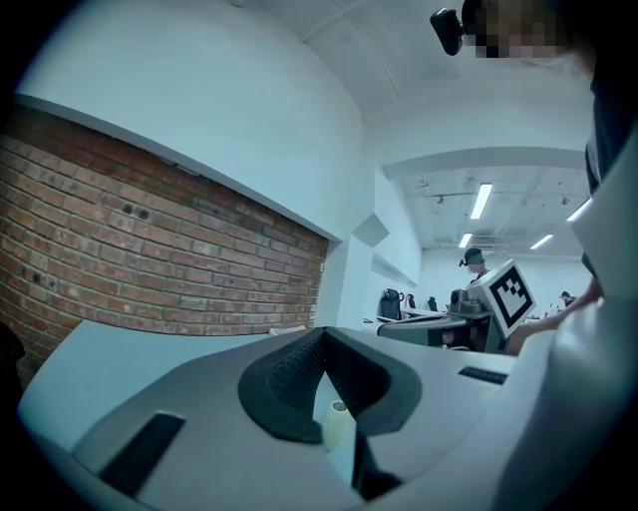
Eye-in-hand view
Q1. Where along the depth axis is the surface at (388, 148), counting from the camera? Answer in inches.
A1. approx. 44.9 inches

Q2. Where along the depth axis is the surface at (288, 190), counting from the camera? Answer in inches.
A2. approx. 28.0 inches

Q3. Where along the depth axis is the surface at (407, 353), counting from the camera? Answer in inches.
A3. approx. 2.5 inches

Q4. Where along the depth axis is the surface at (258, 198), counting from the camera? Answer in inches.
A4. approx. 25.2 inches

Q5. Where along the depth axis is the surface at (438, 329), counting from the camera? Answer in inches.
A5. approx. 4.9 inches

